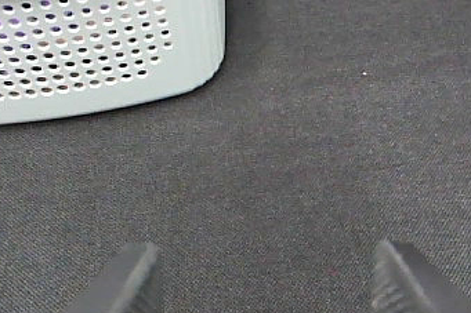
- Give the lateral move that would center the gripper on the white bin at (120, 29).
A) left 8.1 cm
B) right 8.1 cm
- A
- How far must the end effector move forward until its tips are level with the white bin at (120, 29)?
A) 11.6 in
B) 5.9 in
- A
